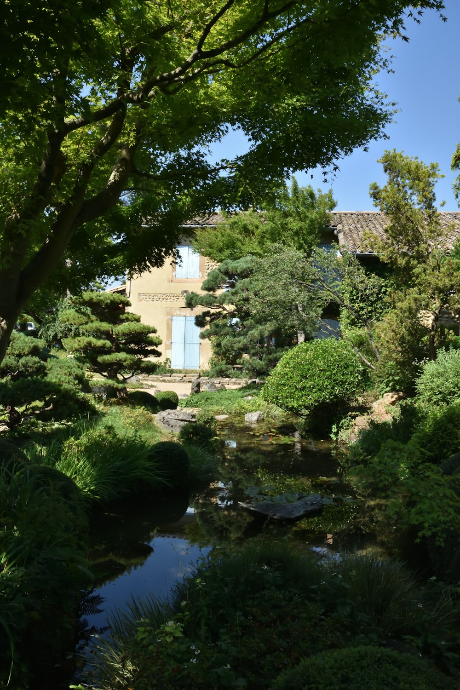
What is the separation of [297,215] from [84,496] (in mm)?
12778

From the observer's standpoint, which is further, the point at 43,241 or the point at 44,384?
the point at 44,384

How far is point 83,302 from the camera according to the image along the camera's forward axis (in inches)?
523

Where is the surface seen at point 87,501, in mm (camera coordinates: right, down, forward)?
(-1632, 1790, 6434)

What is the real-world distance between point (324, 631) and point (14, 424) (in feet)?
23.4

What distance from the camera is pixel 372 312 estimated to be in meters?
14.1

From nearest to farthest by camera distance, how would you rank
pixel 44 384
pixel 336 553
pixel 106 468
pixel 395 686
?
1. pixel 395 686
2. pixel 336 553
3. pixel 106 468
4. pixel 44 384

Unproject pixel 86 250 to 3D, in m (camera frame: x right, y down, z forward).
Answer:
(-1.68, -1.11, 6.59)

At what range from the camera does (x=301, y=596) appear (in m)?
3.71

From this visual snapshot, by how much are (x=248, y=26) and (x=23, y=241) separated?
263cm

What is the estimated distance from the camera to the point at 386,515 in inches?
263

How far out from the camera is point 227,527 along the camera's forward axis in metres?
6.26

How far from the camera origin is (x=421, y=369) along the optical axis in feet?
33.8

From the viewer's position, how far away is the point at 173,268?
2139cm

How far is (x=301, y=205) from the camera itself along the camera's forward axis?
18469 mm

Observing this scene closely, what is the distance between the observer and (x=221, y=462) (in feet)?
30.9

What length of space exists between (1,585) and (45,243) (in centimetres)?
299

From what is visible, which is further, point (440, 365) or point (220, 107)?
point (440, 365)

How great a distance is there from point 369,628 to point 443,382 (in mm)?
6072

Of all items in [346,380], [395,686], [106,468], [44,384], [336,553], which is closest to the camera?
[395,686]

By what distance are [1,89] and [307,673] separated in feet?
11.6

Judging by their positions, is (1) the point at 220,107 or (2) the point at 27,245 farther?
(1) the point at 220,107

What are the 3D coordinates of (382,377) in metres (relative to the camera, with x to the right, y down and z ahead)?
(3.09, 0.66, 11.41)
